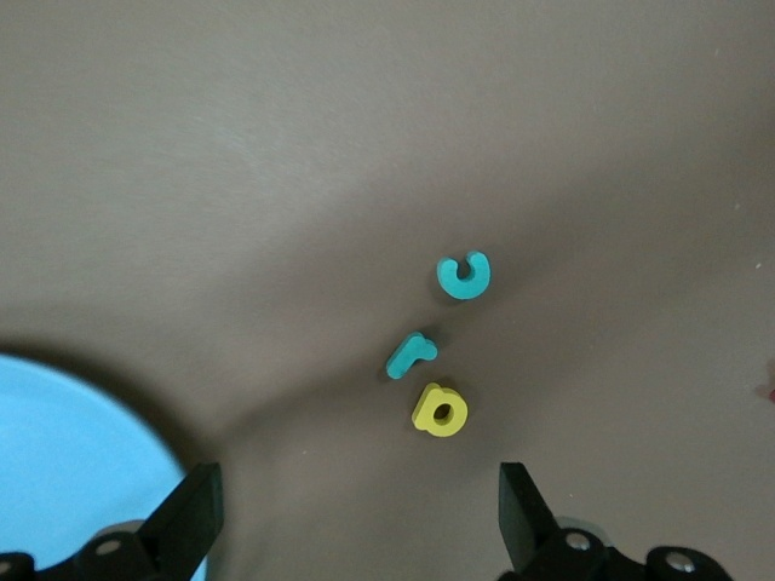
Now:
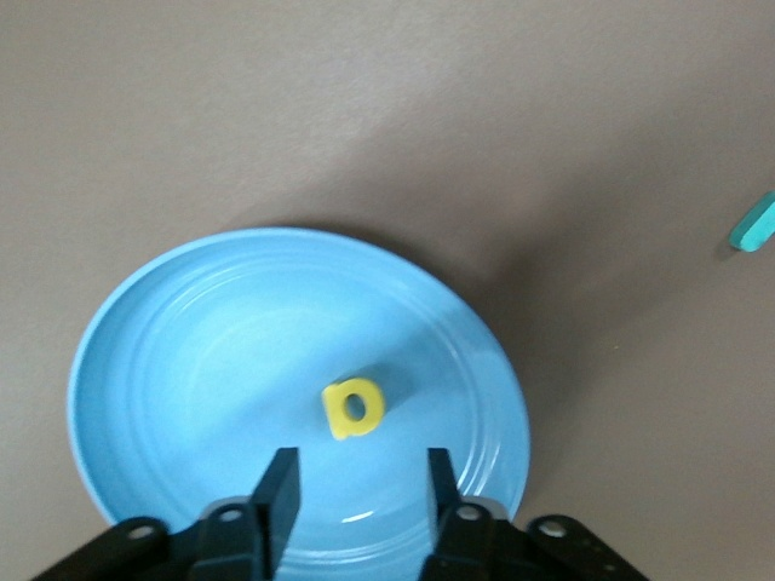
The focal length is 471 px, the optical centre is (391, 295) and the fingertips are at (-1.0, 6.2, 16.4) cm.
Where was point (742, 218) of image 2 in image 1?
[393, 351]
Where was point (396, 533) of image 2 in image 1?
out of view
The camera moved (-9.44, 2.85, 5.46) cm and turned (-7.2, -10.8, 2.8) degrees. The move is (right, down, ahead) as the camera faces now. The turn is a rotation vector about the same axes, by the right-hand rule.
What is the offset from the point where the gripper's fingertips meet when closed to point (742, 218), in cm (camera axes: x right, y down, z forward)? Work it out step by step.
Same point in image 1: (393, 351)
Lens distortion: small
Corrected for the turn = (393, 351) rotated by (7.2, 10.8, -2.8) degrees = (484, 290)
Parallax in x = 484 - 742 = -258 px
Pixels from centre = 484 - 391 = 93 px
Depth = (focal length × move right - pixels from centre × move ahead) / parallax = (471 × (-9.44) - 93 × 5.46) / (-258) = (-4446.24 - 507.78) / (-258) = -4954.02 / (-258) = 19.2 cm
Right of the camera ≈ 14.5 cm
Down from the camera ≈ -3.2 cm
From the fingertips = (right, down, depth) - fingertips = (14.5, -3.2, 19.2) - (-1.0, 6.2, 16.4) = (15.5, -9.4, 2.8) cm
Between the fingers? no
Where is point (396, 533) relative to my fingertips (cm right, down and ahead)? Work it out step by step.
Same point in image 1: out of view, so can't triangulate
Depth by eye ≈ 22.9 cm
Right of the camera = (x - centre x) × depth / focal length = (396 - 391) × 22.9 / 471 = 0.2 cm
Down from the camera = (y - centre y) × depth / focal length = (533 - 295) × 22.9 / 471 = 11.6 cm
From the fingertips = (right, down, depth) - fingertips = (0.2, 11.6, 22.9) - (-1.0, 6.2, 16.4) = (1.2, 5.4, 6.5) cm
Between the fingers? no
